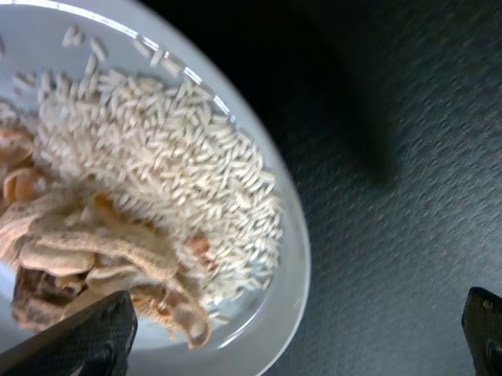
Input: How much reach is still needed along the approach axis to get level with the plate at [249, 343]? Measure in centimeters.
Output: Approx. 3.1 cm
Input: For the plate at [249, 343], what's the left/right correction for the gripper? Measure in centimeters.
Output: 2.2 cm left
